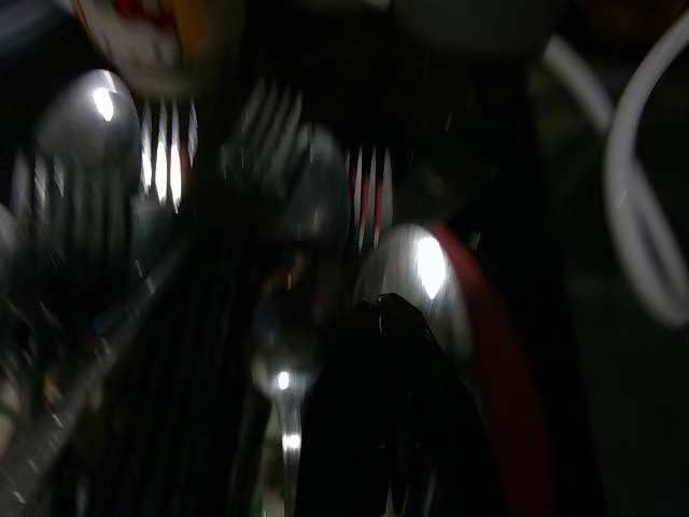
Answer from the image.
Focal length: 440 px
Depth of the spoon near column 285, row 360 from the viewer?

12.8 centimetres

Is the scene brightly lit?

No, the scene is quite dark.

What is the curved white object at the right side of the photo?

It looks like a white cable or cord bent into a loop.

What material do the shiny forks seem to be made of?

Shiny metal

